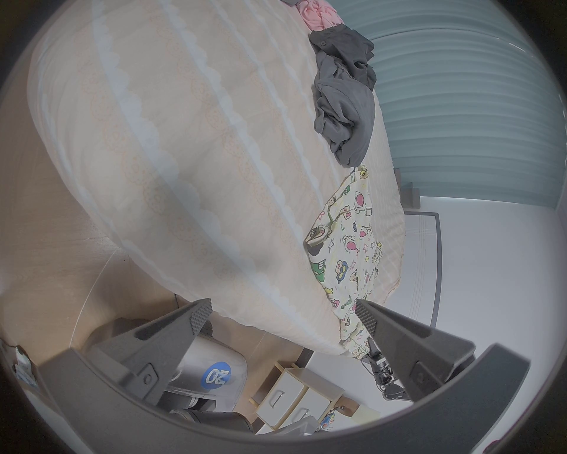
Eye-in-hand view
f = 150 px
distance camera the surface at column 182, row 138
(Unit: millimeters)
96
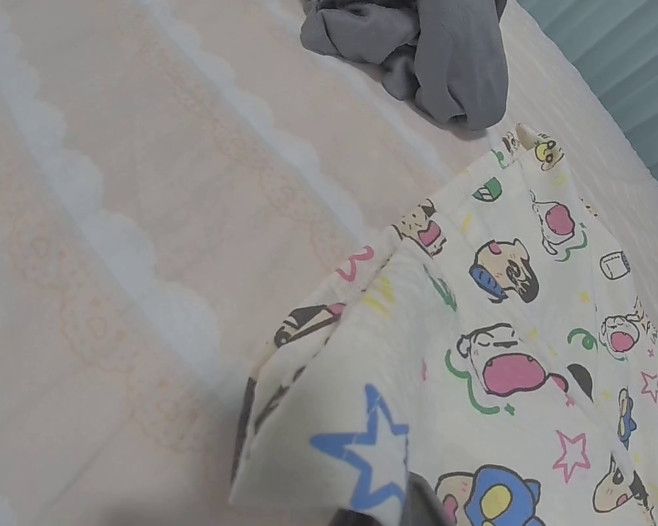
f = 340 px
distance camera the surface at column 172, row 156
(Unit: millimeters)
118
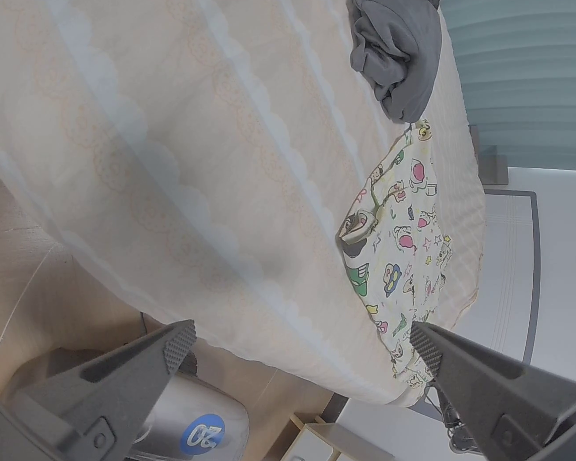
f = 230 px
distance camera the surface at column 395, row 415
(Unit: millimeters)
897
